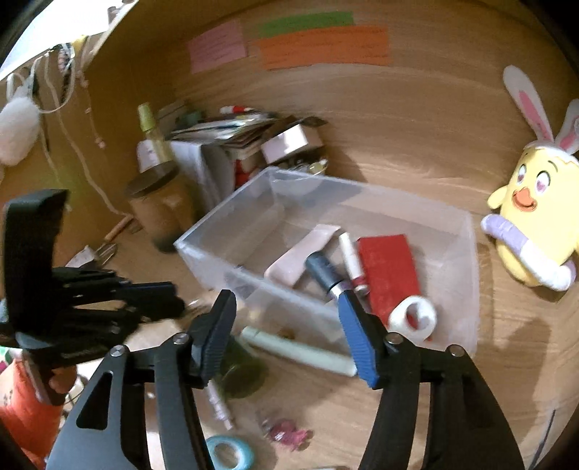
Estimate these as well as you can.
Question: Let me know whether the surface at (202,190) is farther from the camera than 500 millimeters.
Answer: no

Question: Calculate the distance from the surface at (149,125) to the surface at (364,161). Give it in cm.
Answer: Looks like 35 centimeters.

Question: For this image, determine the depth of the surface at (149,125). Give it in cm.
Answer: Roughly 26 centimeters.

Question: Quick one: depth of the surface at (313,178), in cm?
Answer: Depth: 26 centimeters.

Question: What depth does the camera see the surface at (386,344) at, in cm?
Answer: Its depth is about 7 centimeters.

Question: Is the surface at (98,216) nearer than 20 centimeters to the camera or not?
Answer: no

